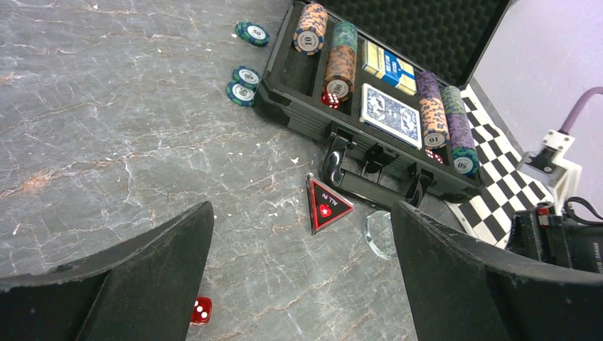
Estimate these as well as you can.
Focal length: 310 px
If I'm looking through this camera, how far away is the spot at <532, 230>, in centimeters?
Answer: roughly 28.6 centimeters
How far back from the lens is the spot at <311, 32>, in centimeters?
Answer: roughly 39.5 centimeters
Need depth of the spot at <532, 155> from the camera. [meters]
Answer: roughly 0.317 meters
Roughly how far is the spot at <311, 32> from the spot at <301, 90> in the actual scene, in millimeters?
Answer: roughly 82 millimeters
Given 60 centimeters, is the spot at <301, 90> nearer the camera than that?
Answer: yes
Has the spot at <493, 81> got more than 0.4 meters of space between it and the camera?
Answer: yes
